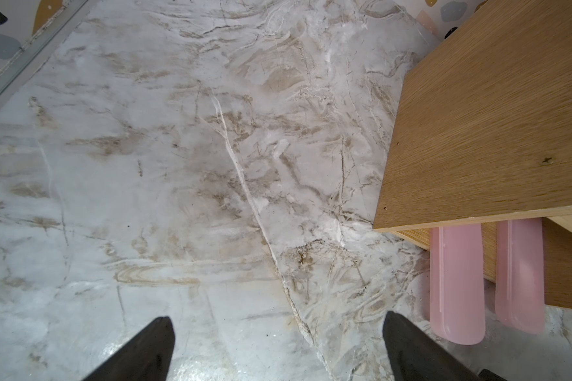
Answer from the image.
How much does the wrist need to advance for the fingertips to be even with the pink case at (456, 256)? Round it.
16 centimeters.
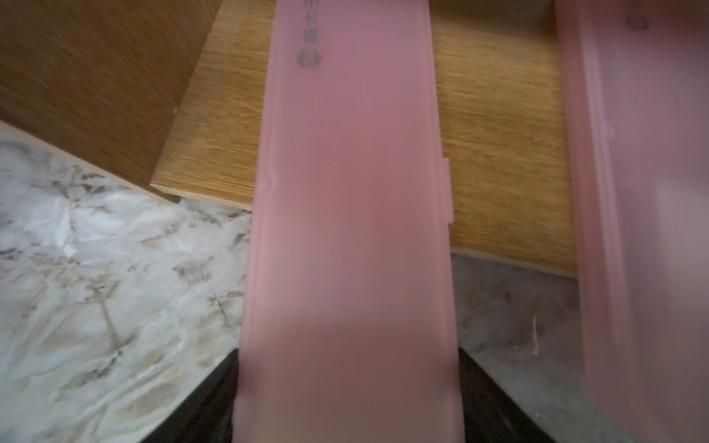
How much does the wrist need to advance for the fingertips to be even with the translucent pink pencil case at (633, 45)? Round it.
7 centimeters.
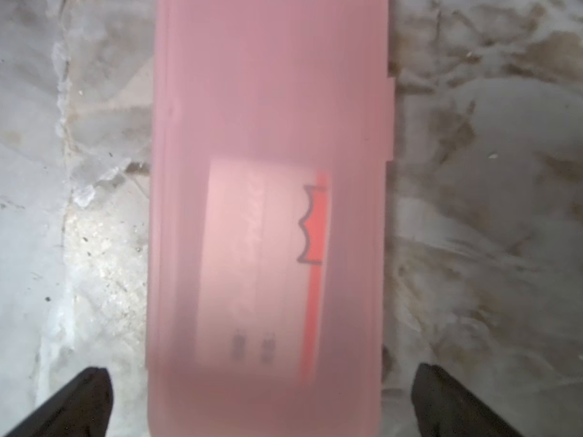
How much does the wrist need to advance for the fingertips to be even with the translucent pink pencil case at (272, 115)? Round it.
5 centimeters.
